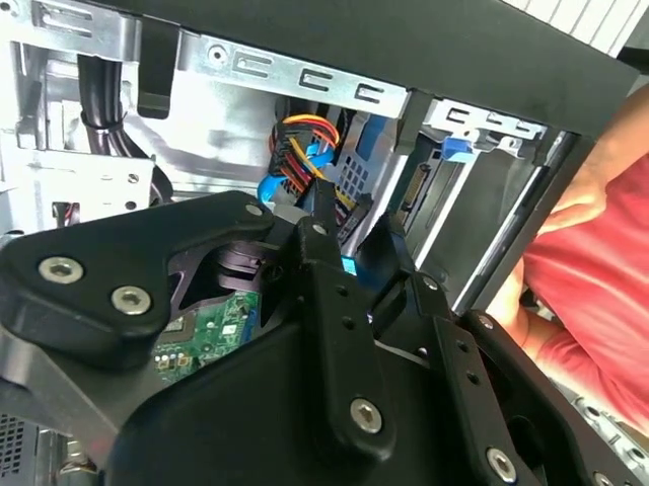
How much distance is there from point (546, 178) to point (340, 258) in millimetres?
167

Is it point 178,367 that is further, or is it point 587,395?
point 587,395

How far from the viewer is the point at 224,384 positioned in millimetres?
65

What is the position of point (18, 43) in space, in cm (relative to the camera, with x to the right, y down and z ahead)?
(-7.8, -5.1, 10.2)

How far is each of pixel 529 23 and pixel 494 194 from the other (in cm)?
12.3

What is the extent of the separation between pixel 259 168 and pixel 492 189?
18.2cm

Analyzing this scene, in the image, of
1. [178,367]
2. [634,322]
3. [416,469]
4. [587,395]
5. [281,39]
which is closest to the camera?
[416,469]

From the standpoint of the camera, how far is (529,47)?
0.517 feet

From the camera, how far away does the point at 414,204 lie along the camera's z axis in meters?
0.21

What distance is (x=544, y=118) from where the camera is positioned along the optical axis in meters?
0.19

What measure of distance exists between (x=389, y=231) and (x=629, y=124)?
0.54 meters

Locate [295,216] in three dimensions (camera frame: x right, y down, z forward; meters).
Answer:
(-0.009, -0.008, 0.128)

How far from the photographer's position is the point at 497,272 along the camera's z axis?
251 millimetres

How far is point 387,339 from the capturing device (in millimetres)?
111

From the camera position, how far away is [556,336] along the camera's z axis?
73.6 cm

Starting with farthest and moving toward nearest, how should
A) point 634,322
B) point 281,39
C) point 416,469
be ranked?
point 634,322, point 281,39, point 416,469

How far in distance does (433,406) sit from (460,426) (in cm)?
1.0

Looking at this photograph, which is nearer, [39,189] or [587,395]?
[39,189]

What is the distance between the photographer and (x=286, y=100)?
0.908 ft

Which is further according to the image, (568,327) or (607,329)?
(568,327)

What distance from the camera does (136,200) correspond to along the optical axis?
5.30 inches

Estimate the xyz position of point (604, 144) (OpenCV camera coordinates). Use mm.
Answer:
(355, -122, 500)

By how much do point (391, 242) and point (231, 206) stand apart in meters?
0.06
